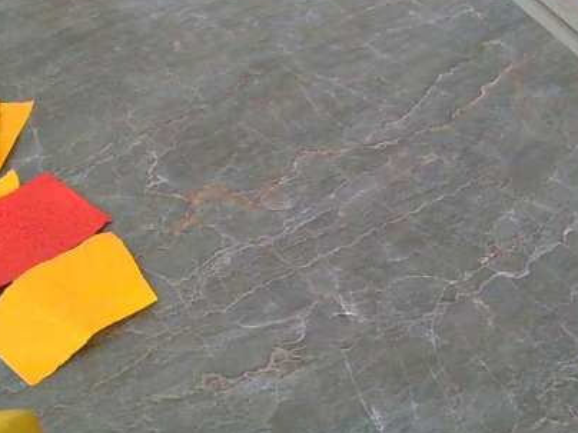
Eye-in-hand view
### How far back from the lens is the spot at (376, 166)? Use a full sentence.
The camera sees the spot at (376, 166) at a depth of 23.7 centimetres.

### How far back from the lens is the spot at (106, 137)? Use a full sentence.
The camera sees the spot at (106, 137) at a depth of 26.2 centimetres.

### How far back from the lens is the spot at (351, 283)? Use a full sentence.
The camera sees the spot at (351, 283) at a depth of 19.7 centimetres.

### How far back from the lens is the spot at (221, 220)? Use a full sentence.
The camera sees the spot at (221, 220) at a depth of 22.2 centimetres.

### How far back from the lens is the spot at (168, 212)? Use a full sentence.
The camera sees the spot at (168, 212) at a depth of 22.7 centimetres.

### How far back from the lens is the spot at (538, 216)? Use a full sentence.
The camera sees the spot at (538, 216) at a depth of 21.2 centimetres.

